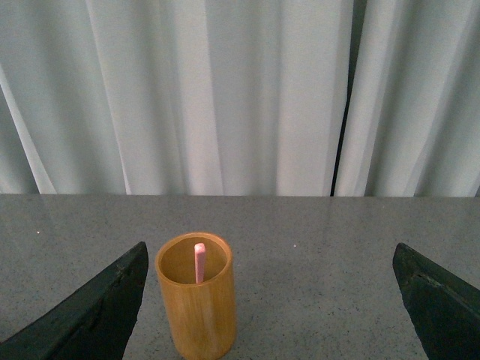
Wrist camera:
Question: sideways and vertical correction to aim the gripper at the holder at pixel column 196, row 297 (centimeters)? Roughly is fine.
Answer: left by 5 cm, down by 17 cm

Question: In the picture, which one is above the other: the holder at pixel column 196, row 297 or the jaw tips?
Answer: the jaw tips

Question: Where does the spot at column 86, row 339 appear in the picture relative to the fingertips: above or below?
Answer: below

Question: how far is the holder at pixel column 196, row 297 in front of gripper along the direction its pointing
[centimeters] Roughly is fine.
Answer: about 12 cm

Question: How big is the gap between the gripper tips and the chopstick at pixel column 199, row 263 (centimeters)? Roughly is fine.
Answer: about 15 cm

